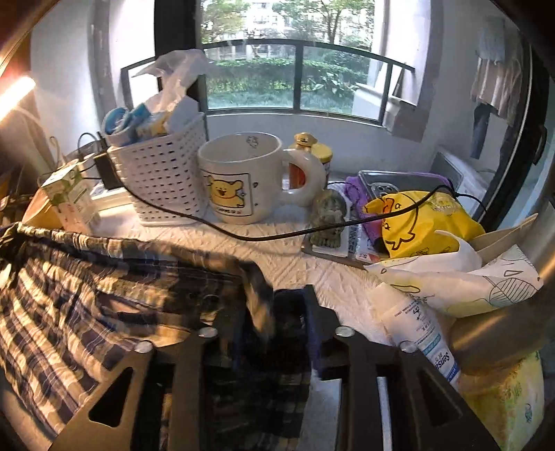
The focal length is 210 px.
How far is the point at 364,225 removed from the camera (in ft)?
0.724

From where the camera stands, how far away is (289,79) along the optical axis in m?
1.403

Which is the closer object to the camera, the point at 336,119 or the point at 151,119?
the point at 151,119

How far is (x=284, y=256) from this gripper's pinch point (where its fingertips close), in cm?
8.7

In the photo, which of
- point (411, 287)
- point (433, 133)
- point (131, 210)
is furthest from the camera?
point (433, 133)

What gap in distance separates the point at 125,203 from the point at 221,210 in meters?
0.190

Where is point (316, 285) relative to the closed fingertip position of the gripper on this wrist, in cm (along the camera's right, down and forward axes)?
(3.6, 0.7, 6.0)

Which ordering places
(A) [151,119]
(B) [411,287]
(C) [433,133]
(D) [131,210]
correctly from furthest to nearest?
(C) [433,133] → (D) [131,210] → (A) [151,119] → (B) [411,287]

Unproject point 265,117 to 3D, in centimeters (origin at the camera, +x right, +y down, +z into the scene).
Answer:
(-8.1, -97.0, 153.2)

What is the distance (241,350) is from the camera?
77 millimetres

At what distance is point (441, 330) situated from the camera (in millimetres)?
127

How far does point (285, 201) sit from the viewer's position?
24.9 centimetres

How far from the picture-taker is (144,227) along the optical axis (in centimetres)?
24.5

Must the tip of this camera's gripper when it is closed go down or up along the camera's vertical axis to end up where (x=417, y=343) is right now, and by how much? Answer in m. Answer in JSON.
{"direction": "down", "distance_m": 0.044}

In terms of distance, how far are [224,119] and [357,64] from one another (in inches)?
50.49

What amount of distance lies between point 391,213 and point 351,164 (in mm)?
1756

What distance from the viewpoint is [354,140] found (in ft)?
5.148

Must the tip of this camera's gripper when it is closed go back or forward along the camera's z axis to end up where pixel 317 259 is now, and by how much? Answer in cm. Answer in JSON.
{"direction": "forward", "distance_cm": 8.1}

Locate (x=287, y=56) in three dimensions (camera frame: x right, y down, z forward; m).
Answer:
(0.089, -1.443, 1.246)

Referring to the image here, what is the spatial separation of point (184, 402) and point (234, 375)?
25 mm

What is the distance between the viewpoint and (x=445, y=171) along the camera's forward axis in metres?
1.352

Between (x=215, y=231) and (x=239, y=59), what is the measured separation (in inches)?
70.74

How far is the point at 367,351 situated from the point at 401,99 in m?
2.066

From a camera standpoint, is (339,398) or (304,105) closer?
(339,398)

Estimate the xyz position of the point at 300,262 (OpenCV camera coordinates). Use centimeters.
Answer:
(2.4, 2.5, 20.8)

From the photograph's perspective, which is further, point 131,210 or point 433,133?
point 433,133

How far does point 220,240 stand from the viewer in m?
0.229
